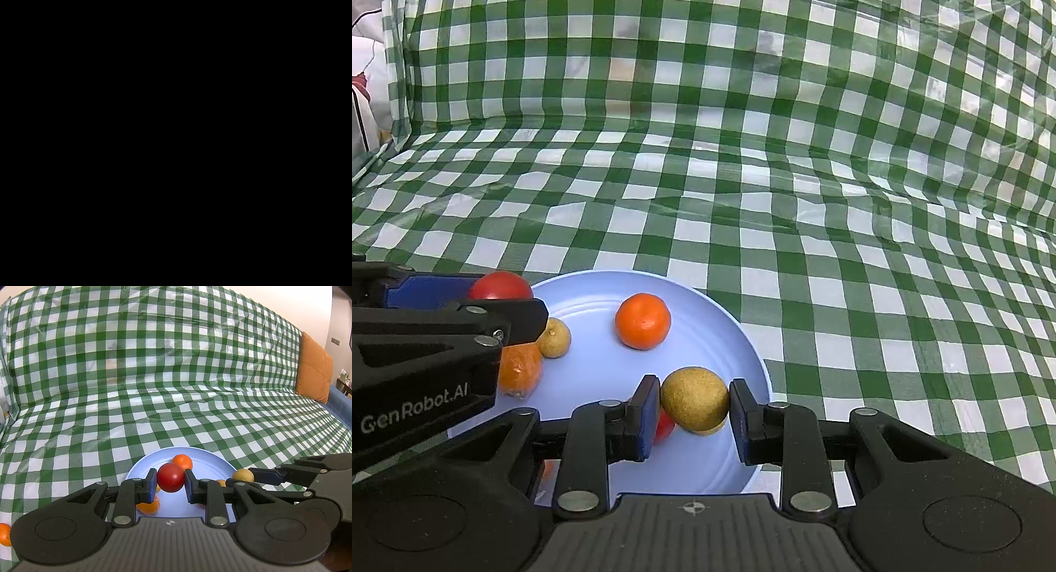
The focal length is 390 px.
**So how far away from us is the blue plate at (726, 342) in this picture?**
0.266 m.

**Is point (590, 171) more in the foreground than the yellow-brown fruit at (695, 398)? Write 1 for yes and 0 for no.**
0

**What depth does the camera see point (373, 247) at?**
0.290 m.

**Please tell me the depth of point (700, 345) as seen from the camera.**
0.271 m.

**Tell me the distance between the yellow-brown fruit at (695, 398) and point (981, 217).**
0.592 m.

